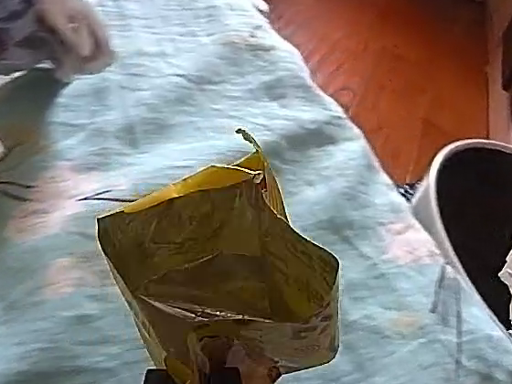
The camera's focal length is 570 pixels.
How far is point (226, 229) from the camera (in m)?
0.108
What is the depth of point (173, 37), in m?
0.291
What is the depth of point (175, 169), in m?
0.217
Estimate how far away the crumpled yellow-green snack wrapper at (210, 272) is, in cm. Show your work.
True size ≈ 4.6 cm
Opposite edges: (159, 189), (276, 380)
Size in pixels = √((276 − 159)² + (380 − 189)²) = 224 px
Distance = focal length × true size / size in pixels = 570 × 4.6 / 224 = 11.7 cm
